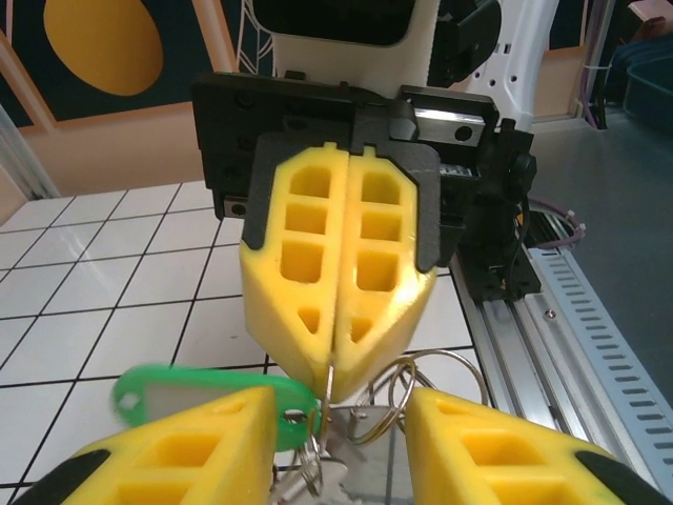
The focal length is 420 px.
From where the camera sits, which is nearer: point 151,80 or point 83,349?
point 83,349

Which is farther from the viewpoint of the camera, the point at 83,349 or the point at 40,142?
the point at 40,142

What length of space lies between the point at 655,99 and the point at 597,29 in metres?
0.14

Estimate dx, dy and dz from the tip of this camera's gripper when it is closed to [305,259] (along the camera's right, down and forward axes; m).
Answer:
(-0.009, -0.033, 0.013)

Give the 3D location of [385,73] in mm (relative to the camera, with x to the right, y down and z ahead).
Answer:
(16, -58, 133)

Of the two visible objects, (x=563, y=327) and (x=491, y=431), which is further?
(x=563, y=327)

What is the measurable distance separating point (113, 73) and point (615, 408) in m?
0.81

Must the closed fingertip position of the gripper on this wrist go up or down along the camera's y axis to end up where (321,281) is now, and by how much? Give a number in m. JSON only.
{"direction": "up", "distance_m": 0.028}

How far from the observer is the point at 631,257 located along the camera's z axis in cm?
44.6

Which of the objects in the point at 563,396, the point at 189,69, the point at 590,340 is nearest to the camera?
the point at 563,396

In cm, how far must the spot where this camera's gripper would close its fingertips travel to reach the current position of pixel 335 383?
0.5

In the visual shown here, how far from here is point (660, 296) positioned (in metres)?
0.40

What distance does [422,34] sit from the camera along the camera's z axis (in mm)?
117

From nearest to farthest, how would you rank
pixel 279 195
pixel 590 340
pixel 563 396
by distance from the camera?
pixel 279 195 → pixel 563 396 → pixel 590 340

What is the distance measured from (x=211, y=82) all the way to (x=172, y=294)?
1.380ft

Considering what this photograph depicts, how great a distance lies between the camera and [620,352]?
36.1 centimetres

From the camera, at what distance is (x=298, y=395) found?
0.10 meters

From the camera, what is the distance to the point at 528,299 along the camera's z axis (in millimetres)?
418

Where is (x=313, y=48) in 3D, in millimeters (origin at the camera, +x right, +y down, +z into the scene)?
(-6, -63, 126)

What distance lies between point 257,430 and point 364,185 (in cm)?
7.0

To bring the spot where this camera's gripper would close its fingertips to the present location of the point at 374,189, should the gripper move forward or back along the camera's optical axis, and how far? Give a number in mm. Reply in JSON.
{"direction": "forward", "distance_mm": 25}

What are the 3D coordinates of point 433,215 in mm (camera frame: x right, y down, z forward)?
(27, -11, 111)

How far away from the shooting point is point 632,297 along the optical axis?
1.329 feet

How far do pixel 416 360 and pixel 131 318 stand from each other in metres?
0.33

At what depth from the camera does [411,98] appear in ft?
0.46

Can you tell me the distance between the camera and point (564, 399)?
337 millimetres

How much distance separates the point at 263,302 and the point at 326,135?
0.05m
